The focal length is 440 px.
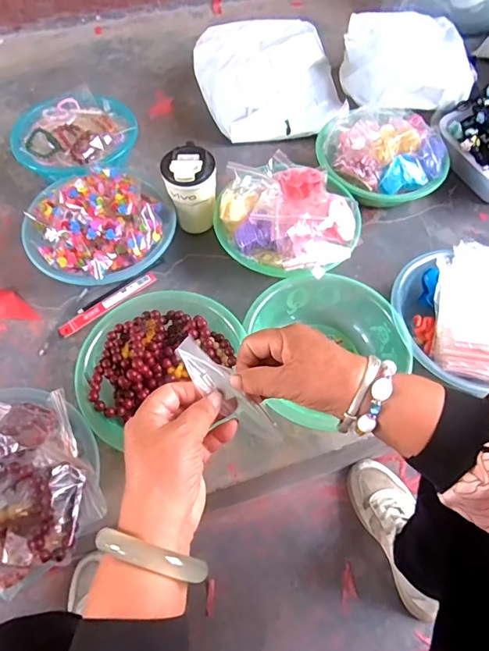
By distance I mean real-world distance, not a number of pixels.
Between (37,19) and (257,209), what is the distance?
0.871m

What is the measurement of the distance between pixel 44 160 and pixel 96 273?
282 mm

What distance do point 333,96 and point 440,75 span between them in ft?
0.723

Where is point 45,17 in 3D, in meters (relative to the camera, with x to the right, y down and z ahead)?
(-0.494, -0.765, 1.101)

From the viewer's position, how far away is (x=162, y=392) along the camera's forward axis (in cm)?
34.7

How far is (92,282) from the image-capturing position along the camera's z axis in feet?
2.244

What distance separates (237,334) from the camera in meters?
0.641

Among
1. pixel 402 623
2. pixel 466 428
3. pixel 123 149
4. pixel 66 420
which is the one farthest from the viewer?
pixel 123 149

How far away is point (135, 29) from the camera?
45.43 inches

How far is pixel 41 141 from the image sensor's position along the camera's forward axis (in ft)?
2.619

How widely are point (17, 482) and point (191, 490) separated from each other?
12.19 inches

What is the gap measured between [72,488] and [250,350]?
0.306 metres

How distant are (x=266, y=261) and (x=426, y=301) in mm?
266

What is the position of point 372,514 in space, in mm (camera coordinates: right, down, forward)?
(206, 306, 716)

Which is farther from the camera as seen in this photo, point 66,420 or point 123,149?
point 123,149

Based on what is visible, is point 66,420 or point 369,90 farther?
point 369,90

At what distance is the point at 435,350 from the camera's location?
63.3 cm

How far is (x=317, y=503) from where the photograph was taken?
76.6cm

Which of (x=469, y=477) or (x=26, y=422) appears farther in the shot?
(x=26, y=422)

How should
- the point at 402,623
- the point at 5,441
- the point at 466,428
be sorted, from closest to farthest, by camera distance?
the point at 466,428
the point at 5,441
the point at 402,623

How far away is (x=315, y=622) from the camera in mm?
687

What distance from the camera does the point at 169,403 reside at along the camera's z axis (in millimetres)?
347

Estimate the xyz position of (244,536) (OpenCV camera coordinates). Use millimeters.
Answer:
(-1, 351, 736)
